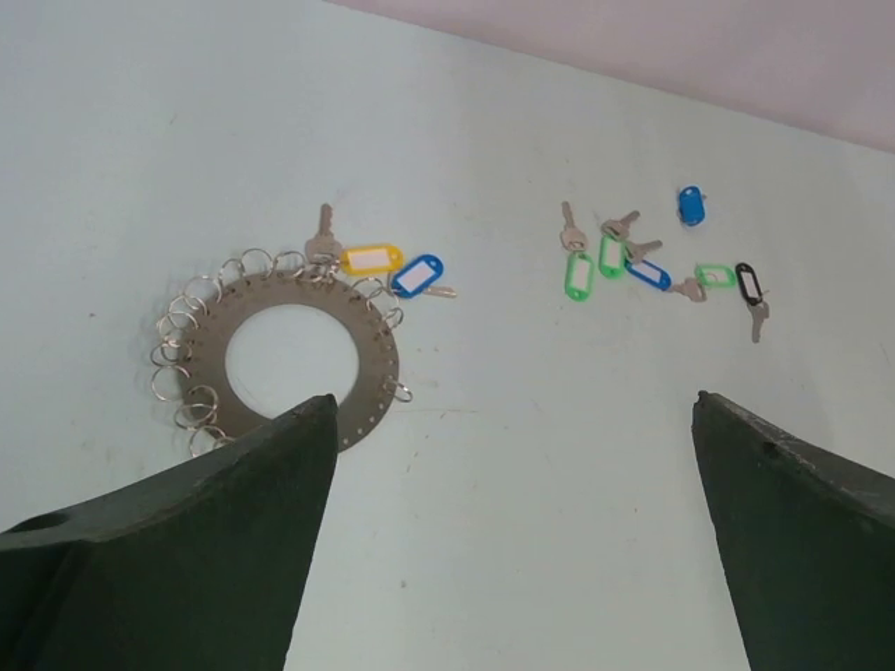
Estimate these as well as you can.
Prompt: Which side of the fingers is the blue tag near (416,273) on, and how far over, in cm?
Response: 7.9 centimeters left or so.

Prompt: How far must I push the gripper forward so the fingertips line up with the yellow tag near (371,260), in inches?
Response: It's 10.2 inches.

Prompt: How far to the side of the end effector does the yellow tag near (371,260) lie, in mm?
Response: Best guess: 112 millimeters left.

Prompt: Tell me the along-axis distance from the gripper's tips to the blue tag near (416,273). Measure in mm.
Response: The blue tag near (416,273) is 256 millimeters ahead.

